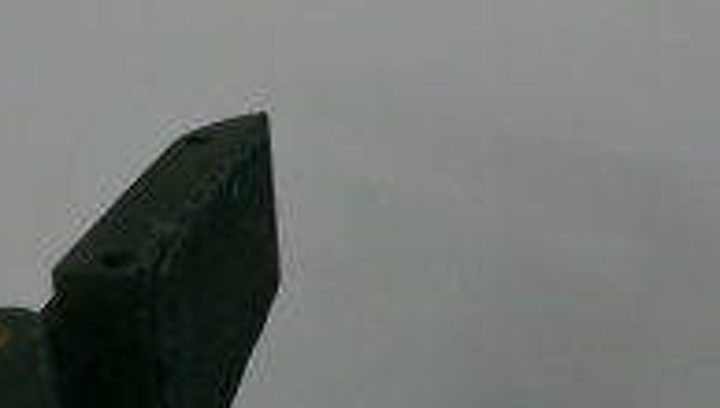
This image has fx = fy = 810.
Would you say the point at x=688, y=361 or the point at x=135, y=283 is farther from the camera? the point at x=688, y=361
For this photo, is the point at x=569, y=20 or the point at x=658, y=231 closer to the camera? the point at x=658, y=231
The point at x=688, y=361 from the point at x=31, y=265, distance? 0.123 meters
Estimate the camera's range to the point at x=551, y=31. 0.201 meters
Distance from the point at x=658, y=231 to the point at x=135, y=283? 0.126 meters
